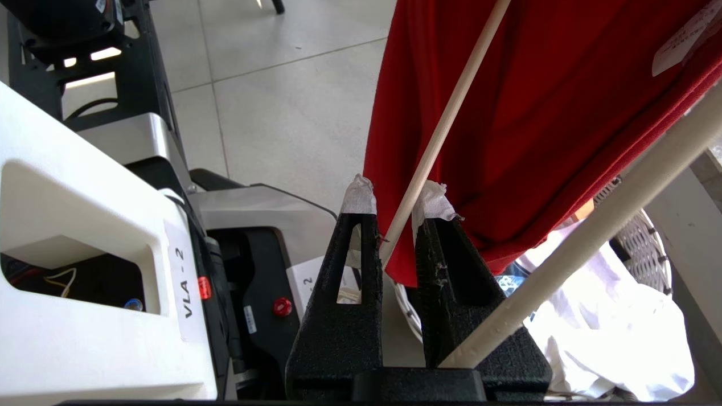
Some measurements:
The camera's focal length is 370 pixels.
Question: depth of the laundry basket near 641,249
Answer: approx. 48.9 cm

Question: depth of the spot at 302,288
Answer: approx. 55.9 cm

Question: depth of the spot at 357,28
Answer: approx. 108.9 cm

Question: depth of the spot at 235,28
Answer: approx. 111.6 cm

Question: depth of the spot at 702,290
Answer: approx. 66.7 cm

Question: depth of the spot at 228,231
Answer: approx. 60.8 cm

